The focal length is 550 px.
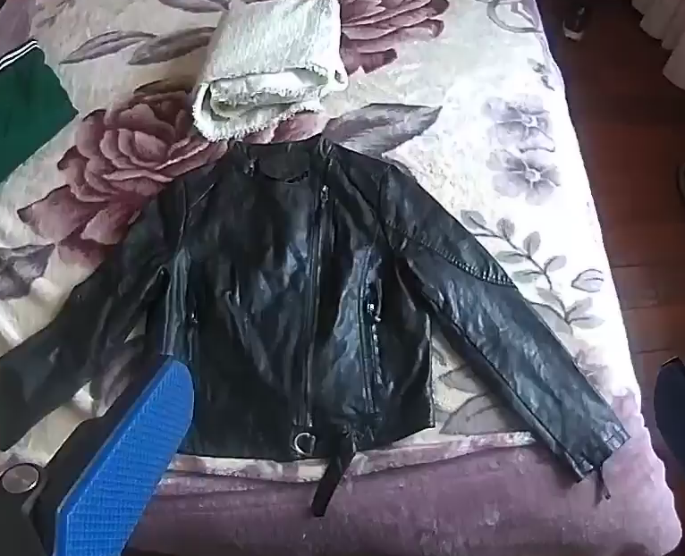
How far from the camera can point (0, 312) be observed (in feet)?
2.685

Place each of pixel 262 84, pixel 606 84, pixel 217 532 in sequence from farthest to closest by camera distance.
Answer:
1. pixel 606 84
2. pixel 262 84
3. pixel 217 532

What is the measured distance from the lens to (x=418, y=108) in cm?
92.9

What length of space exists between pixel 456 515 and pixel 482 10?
3.161ft

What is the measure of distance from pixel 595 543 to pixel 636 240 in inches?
41.85

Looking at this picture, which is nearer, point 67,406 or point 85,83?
point 67,406

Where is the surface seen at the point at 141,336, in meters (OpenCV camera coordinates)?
(-0.299, 0.092, 0.794)

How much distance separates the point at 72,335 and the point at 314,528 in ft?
1.445

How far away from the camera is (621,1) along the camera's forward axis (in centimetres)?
182.2

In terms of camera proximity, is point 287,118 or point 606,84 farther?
point 606,84

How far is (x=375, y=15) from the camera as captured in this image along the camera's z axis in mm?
1066

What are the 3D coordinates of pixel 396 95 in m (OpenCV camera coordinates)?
(0.091, -0.321, 0.949)

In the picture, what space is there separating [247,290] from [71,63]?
2.455ft

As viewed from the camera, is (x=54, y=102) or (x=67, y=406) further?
(x=54, y=102)

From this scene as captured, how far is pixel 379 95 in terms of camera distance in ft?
3.121

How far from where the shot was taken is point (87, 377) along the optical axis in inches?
29.48

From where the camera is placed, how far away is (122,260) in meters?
0.825

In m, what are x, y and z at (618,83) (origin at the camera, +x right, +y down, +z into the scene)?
(0.954, -0.668, 1.697)

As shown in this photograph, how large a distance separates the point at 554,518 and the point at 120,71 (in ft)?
3.671

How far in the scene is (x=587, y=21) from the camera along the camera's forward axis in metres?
1.786

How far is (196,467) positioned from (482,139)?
669mm

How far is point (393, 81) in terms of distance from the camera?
96.6 cm

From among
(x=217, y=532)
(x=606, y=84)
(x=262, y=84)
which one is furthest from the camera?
(x=606, y=84)
